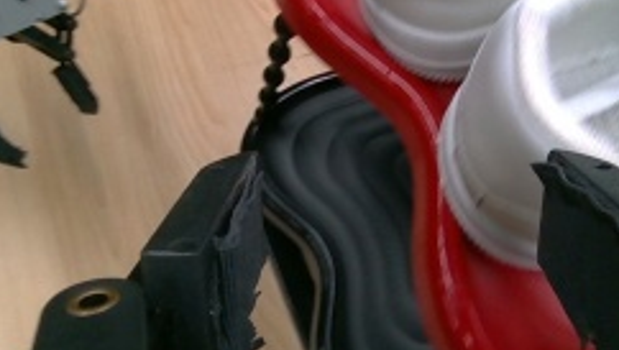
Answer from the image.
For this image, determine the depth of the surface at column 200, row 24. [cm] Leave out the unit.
62.7
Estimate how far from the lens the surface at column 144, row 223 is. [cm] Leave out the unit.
52.3
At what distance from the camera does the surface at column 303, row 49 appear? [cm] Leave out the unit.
63.7
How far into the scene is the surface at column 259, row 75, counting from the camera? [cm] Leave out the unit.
61.3
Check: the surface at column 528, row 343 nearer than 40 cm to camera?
yes
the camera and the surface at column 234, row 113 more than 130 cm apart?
no
